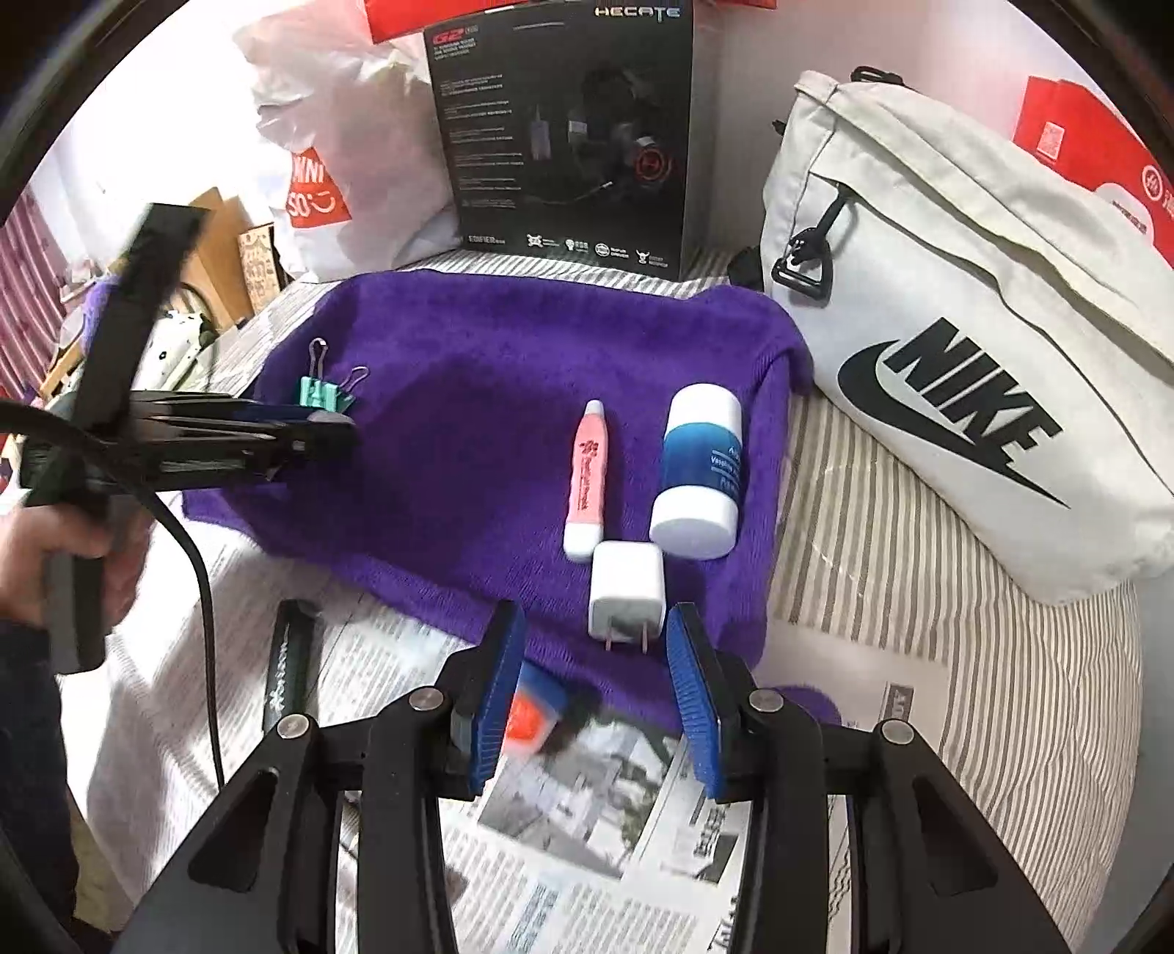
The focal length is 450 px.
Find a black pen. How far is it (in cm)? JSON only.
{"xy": [290, 668], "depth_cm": 16.4}
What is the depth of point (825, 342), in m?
0.214
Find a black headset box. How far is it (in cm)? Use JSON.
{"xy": [569, 132], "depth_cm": 24.6}
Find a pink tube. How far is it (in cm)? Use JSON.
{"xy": [587, 478], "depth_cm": 20.6}
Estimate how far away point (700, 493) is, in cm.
17.2
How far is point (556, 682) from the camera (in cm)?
15.5
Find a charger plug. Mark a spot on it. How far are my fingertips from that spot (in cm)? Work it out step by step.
Where the fingertips would meet: pixel (599, 624), depth ~ 12.9 cm
Charger plug: pixel (628, 583), depth ~ 15.7 cm
Forward = object depth - fingertip depth = 15.7 - 12.9 = 2.8 cm
Right of the fingertips ~ 1.0 cm
Down from the fingertips ~ -0.7 cm
Straight-line distance = sqrt(forward**2 + right**2 + down**2) = sqrt(2.8**2 + 1.0**2 + (-0.7)**2) = 3.1 cm
